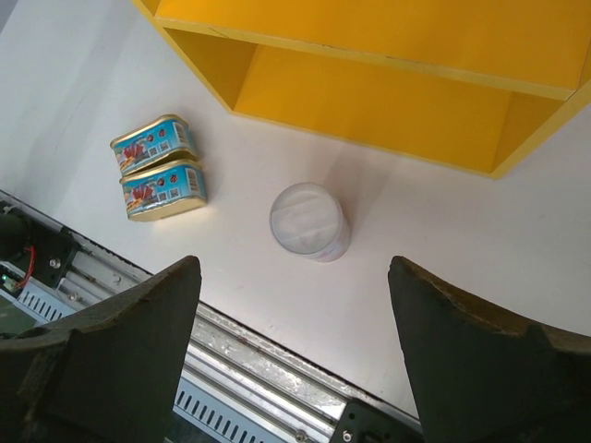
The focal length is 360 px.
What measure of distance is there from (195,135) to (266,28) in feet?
0.816

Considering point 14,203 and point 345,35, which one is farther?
point 14,203

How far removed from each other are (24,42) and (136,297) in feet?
2.362

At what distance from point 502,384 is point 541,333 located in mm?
14

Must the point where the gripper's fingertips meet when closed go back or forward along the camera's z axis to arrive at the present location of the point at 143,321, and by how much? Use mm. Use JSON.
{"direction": "back", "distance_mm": 57}

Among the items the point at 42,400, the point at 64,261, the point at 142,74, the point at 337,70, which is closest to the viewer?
the point at 42,400

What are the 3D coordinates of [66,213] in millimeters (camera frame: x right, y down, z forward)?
(-335, -11, 518)

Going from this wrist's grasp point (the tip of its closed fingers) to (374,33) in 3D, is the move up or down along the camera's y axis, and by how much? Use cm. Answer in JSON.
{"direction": "up", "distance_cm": 15.1}

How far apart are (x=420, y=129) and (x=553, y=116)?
0.576ft

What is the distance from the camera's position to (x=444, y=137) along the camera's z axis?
41.4cm

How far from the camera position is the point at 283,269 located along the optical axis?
1.437 feet

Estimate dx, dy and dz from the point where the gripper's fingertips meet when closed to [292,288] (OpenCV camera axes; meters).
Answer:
(-0.006, 0.063, 0.282)

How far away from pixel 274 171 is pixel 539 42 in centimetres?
30.1

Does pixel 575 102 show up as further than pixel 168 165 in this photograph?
No

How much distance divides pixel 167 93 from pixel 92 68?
5.74 inches

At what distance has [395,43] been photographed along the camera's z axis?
25.2cm

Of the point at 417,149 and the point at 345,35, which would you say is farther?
the point at 417,149

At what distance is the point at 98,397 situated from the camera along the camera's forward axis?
2.79 inches

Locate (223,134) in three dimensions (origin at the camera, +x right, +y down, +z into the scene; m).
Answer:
(-0.100, -0.117, 0.485)

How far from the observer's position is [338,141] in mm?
450

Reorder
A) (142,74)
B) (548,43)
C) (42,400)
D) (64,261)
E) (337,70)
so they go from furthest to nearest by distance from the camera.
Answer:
(142,74)
(64,261)
(337,70)
(548,43)
(42,400)

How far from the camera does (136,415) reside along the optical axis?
0.088 metres

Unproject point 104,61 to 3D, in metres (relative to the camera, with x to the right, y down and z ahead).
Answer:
(-0.298, -0.246, 0.549)

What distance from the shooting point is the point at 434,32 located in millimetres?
247

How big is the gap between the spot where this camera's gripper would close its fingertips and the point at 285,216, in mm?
173

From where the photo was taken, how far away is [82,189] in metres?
0.519

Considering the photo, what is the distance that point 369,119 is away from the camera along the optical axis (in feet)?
1.438
